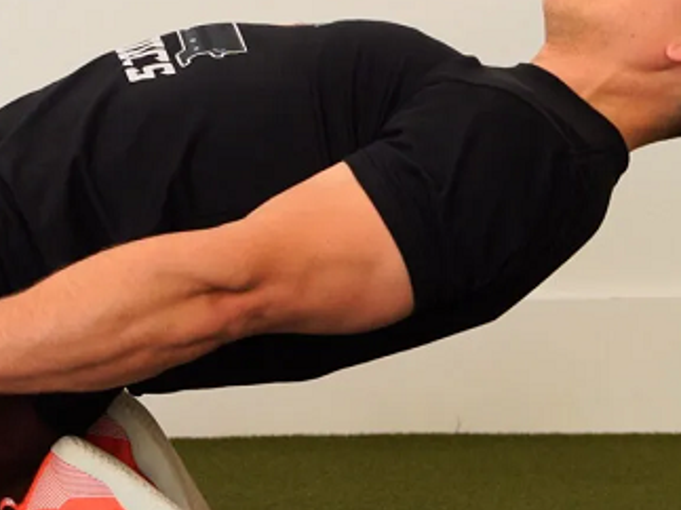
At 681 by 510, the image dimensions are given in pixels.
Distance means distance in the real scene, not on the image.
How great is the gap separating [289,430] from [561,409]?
0.57 meters

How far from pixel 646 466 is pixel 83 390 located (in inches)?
67.5

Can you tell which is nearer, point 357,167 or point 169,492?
point 357,167

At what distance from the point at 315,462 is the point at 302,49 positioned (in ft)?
4.55

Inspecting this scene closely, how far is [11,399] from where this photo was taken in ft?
7.12

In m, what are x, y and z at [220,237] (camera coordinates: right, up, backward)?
(-0.13, 0.02, -1.94)

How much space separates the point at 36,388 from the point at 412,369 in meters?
1.76

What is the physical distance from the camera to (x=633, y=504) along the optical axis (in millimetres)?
3165

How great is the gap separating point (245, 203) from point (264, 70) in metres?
0.17

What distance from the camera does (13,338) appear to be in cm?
194

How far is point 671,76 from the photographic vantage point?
2214 millimetres

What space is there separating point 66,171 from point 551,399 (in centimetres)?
182

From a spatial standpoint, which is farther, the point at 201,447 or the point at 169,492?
the point at 201,447

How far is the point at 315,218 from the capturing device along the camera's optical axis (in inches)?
76.5

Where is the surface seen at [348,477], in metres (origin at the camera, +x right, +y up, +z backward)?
(0.01, -0.41, -3.31)

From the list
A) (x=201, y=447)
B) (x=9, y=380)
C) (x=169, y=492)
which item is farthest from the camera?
(x=201, y=447)

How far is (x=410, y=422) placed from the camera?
3690 millimetres

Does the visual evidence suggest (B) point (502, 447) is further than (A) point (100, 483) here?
Yes

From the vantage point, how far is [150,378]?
2.10m

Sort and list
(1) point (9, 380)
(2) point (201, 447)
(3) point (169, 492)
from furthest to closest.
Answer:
(2) point (201, 447) > (3) point (169, 492) > (1) point (9, 380)

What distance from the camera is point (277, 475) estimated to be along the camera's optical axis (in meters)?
3.34

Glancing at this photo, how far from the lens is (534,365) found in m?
3.71

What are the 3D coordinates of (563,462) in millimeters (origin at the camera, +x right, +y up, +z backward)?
(430, -402, -3484)
